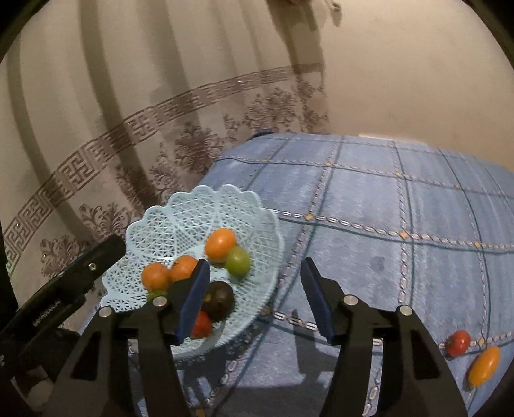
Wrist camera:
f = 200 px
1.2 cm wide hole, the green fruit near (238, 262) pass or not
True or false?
false
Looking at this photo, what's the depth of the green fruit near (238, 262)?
19.8 cm
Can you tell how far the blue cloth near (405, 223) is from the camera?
19.7 cm
